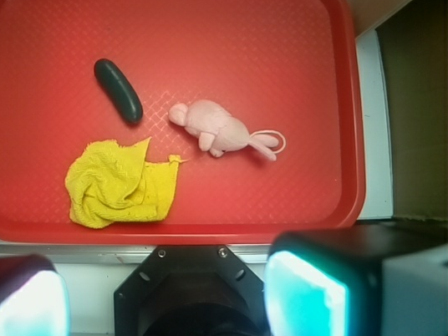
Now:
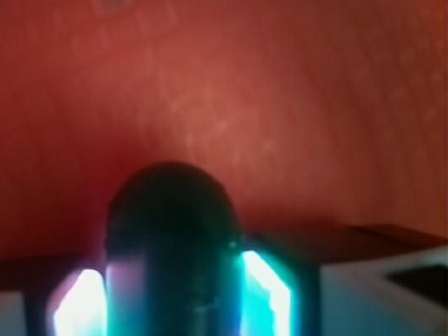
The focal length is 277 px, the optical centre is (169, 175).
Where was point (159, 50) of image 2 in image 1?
[125, 36]
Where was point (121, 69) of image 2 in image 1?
[118, 43]
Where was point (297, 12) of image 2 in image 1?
[150, 17]
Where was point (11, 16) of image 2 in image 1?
[90, 41]
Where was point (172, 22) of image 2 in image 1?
[125, 30]
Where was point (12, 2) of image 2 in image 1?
[89, 38]
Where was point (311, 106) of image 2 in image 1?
[161, 35]
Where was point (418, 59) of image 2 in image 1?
[183, 14]
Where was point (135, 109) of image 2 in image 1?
[124, 49]
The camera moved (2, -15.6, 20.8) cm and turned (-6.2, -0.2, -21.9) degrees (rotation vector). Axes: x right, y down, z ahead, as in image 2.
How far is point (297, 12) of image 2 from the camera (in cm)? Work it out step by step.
Same point in image 1: (150, 17)
Lens distortion: too large to triangulate
Estimated depth ~ 6.5 cm
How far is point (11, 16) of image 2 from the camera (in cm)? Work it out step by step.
Same point in image 1: (90, 41)
Lens distortion: too large to triangulate
Estimated depth ~ 6.4 cm
